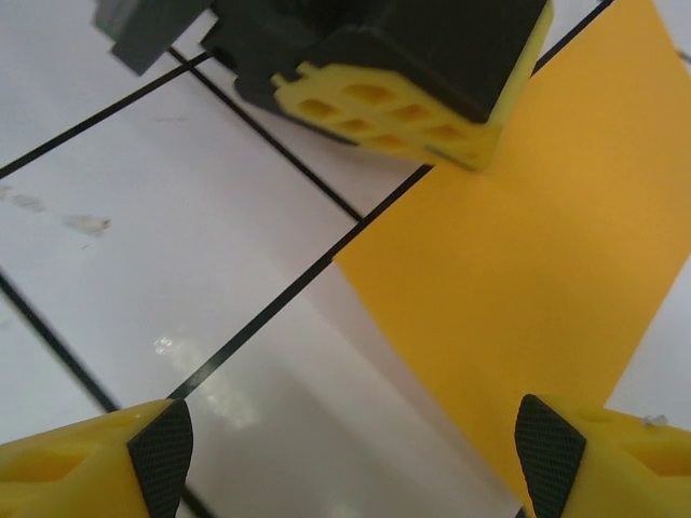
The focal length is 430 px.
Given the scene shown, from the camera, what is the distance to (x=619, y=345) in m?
0.15

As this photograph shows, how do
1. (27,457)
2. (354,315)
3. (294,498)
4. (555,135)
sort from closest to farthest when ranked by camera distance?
(27,457) → (294,498) → (354,315) → (555,135)

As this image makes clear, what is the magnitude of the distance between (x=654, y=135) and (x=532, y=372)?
0.13 m

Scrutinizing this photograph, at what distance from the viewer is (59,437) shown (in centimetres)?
7.2

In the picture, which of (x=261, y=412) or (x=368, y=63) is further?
(x=261, y=412)

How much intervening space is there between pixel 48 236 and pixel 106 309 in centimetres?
3.3

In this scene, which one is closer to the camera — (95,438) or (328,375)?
(95,438)

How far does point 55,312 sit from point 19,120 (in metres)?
0.08

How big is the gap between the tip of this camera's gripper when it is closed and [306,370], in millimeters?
44

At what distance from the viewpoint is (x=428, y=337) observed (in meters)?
0.14

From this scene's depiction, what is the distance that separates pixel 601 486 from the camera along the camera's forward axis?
64mm

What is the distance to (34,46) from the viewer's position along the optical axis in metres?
0.17

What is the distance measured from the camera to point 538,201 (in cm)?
17.2

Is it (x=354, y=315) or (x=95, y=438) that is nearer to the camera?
(x=95, y=438)

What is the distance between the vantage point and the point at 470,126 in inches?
3.56

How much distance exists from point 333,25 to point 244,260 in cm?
9.2

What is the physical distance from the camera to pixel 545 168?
17.8 centimetres

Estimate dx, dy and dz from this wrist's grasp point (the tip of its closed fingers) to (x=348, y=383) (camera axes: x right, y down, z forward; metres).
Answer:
(-0.001, 0.004, 0.042)

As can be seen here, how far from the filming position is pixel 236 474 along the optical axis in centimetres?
12.1

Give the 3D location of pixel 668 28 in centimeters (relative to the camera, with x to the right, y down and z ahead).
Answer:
(17.5, -12.7, 22.9)

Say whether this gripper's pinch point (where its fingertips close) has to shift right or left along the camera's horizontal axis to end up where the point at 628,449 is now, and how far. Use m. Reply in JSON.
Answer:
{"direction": "right", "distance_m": 0.043}

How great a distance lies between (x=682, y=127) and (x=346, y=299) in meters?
0.18

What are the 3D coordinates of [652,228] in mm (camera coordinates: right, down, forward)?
(127, -15, 175)

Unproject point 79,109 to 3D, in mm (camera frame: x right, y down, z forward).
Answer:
(-100, -58, 159)

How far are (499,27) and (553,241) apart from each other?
10.7cm

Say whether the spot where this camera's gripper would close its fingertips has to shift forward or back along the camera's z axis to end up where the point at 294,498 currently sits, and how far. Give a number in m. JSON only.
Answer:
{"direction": "forward", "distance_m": 0.028}

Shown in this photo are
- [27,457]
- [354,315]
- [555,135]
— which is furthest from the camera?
[555,135]
